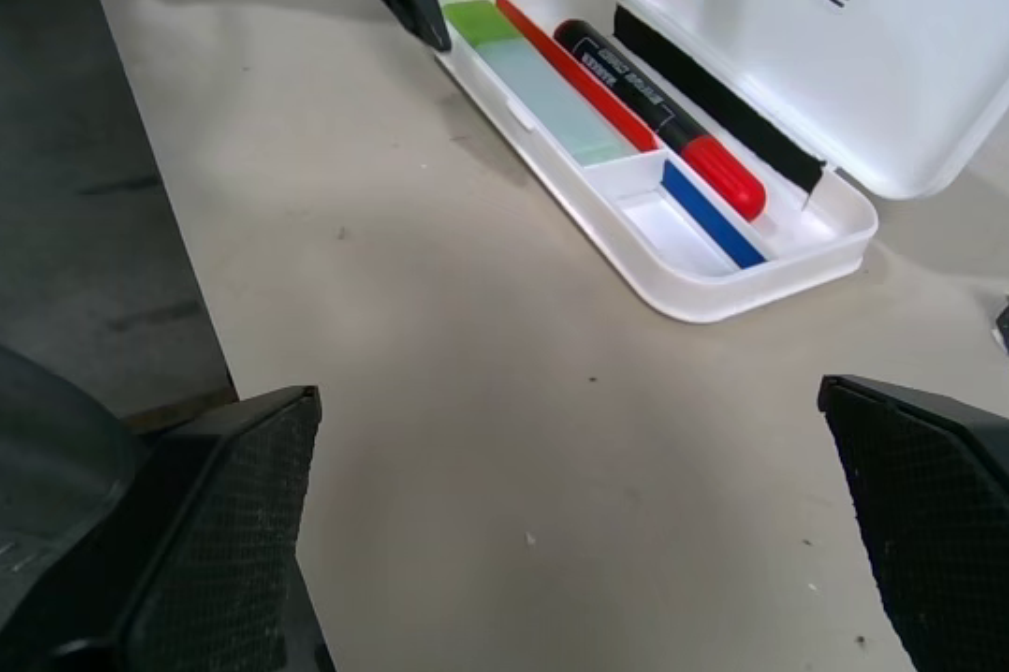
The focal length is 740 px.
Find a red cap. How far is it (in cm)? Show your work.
Location: (708, 158)
Endpoints: (691, 141), (761, 208)
Size in the image = √((761 - 691)² + (208 - 141)²) = 97 px
Physical size ≈ 3.5 cm
Distance from the camera = focal length × physical size / size in the image = 740 × 3.5 / 97 = 26.7 cm
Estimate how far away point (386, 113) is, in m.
0.286
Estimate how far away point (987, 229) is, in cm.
27.2
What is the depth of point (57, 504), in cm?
41.9
